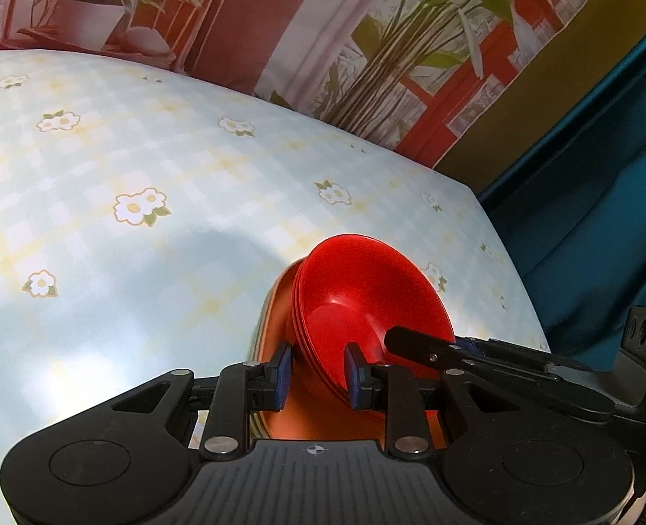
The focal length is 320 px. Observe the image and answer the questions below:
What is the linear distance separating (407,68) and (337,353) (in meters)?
0.487

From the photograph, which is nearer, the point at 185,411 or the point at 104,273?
the point at 185,411

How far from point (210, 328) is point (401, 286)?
5.01 inches

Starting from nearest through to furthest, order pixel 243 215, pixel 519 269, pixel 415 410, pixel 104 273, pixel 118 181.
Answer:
1. pixel 415 410
2. pixel 104 273
3. pixel 118 181
4. pixel 243 215
5. pixel 519 269

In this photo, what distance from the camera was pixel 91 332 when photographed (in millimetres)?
142

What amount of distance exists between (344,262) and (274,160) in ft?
0.577

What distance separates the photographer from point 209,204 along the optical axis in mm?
244

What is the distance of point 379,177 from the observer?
0.431 metres

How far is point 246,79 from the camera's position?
46.1cm

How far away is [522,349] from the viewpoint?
18.9 cm

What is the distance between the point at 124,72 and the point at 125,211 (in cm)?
25.2

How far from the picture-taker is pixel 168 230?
20.9 centimetres

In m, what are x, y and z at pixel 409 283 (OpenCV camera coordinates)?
(0.059, 0.014, 0.213)

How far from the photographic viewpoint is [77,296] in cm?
14.7

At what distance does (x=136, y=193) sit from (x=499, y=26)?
59.6 centimetres

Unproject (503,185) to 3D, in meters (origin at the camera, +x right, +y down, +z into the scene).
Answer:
(0.467, -0.202, 0.724)

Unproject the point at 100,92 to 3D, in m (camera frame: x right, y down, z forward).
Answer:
(-0.240, -0.188, 0.252)

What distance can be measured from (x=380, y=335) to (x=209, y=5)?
0.495m

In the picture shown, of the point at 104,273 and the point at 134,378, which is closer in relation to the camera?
the point at 134,378

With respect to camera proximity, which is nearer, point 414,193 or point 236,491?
point 236,491

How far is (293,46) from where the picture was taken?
424 mm

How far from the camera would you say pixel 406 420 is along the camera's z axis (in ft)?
0.223

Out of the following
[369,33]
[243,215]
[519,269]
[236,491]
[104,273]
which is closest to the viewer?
[236,491]
